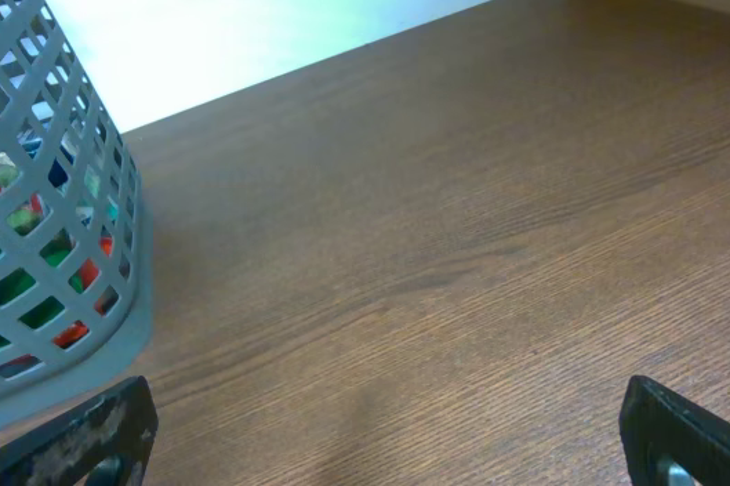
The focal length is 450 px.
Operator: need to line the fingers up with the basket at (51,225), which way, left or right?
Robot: left
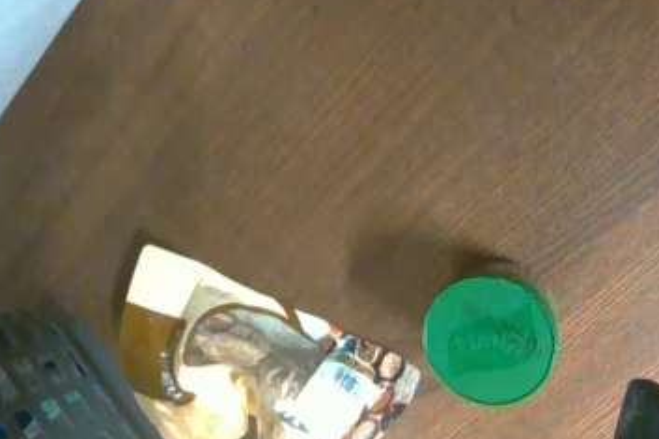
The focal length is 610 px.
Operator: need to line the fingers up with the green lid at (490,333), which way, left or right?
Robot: right
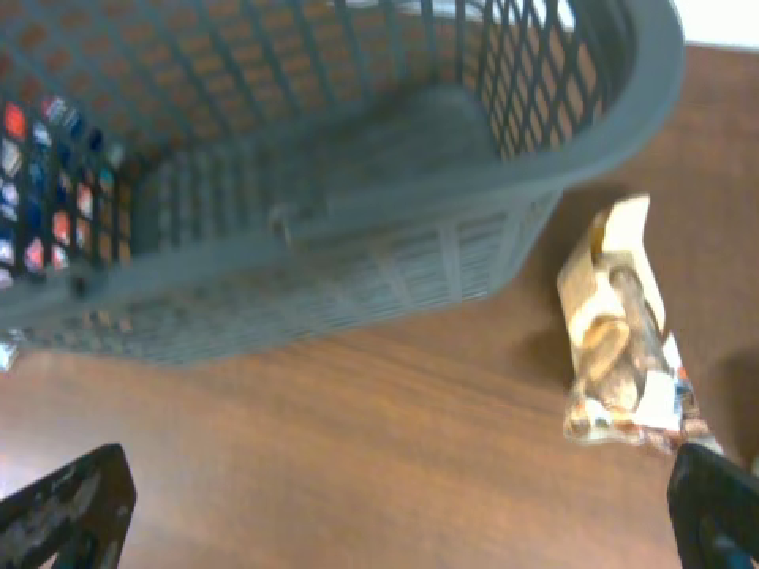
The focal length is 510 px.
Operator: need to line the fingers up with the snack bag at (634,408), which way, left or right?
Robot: right
